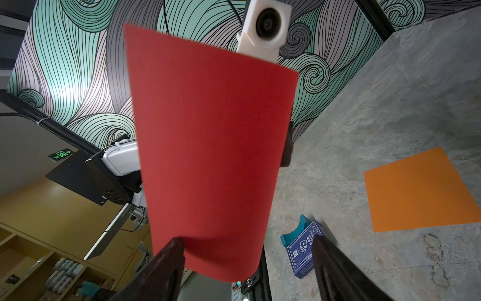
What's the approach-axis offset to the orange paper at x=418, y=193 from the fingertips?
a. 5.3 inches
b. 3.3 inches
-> a
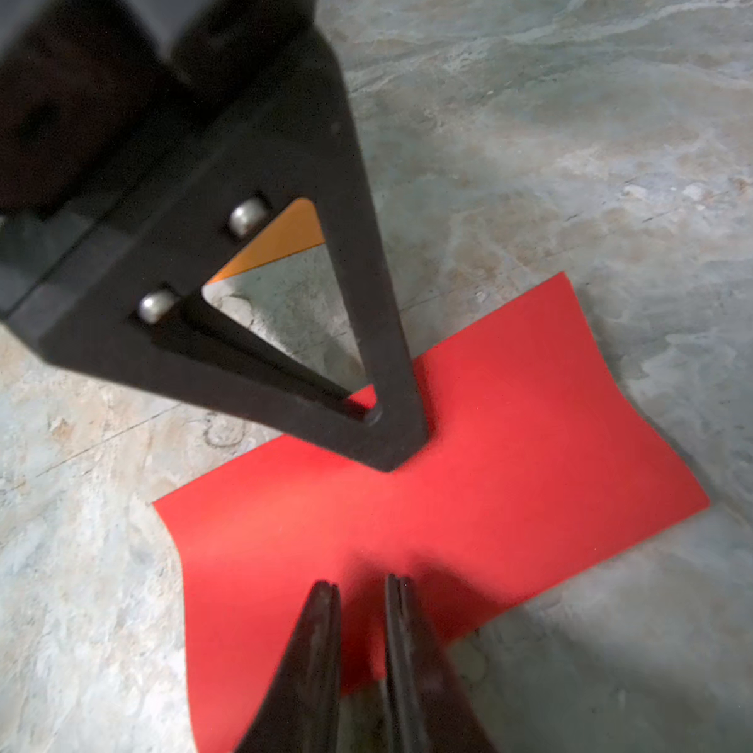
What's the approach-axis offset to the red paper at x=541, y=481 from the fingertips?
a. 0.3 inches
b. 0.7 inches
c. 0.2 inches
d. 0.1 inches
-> b
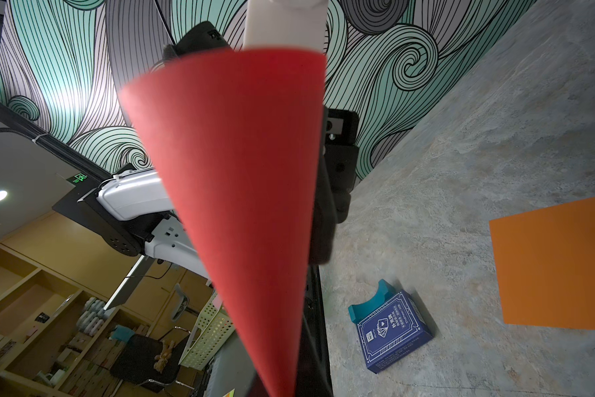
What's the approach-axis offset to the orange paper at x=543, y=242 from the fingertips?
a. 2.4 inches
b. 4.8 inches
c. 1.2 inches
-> b
